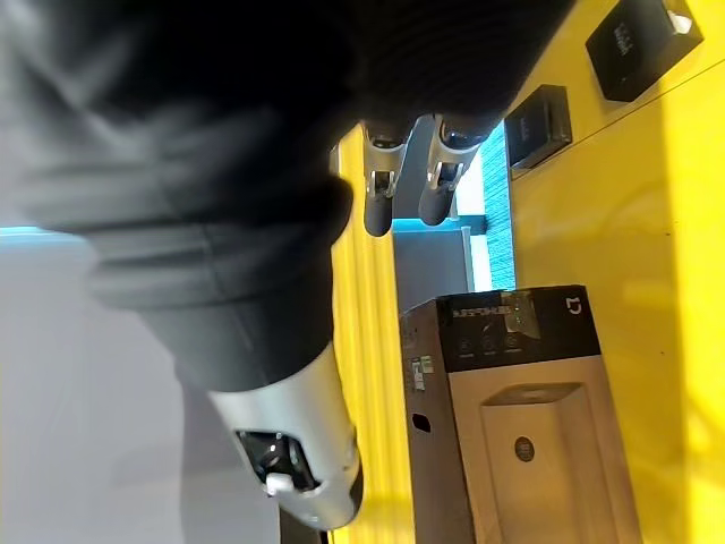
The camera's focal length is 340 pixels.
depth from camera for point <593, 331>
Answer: Roughly 48.9 cm.
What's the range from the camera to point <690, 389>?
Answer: 39.0 cm from the camera.
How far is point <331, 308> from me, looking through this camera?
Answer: Somewhere near 8.2 cm.
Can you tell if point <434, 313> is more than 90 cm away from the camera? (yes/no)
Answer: No.
